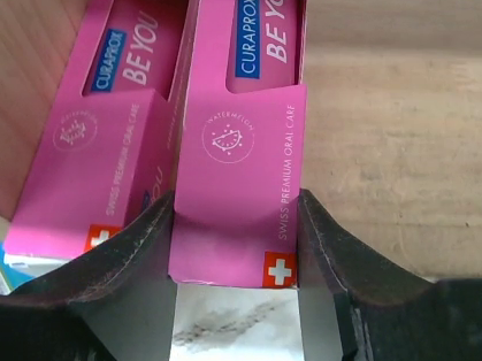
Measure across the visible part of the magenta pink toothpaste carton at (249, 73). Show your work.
True size ≈ 3.5 cm
Edges: (191, 70), (300, 76)
Size in the image = √((300 − 191)² + (76 − 70)²) = 109 px
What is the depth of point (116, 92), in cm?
16.0
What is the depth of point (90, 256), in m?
0.091
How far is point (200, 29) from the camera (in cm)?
13.8
